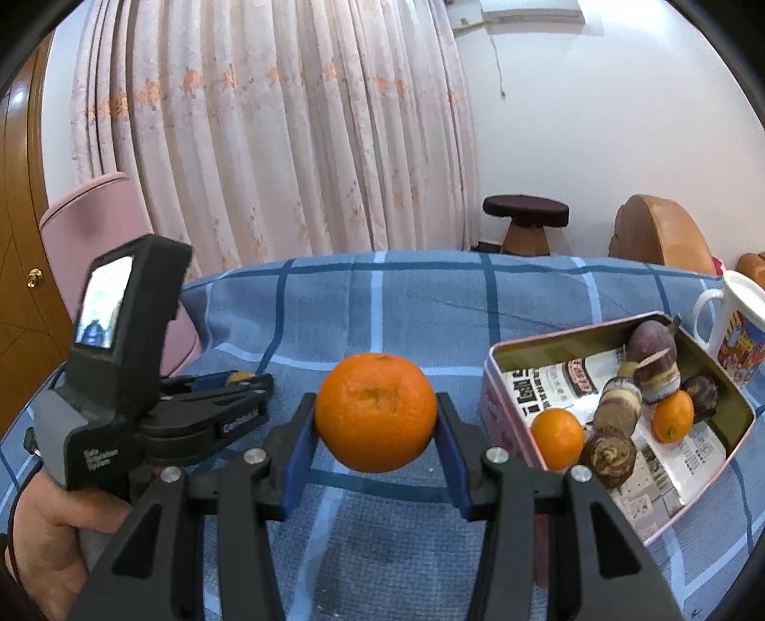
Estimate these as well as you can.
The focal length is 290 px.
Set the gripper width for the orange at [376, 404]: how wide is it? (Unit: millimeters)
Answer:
43 mm.
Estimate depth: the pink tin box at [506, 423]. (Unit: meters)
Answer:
0.142 m.
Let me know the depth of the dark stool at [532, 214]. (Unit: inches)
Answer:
61.4 in.
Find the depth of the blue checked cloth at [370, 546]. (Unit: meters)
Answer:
0.120 m.
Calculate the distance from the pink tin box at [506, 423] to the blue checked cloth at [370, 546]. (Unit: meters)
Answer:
0.098 m.
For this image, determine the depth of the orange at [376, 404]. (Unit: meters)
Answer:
0.093 m.
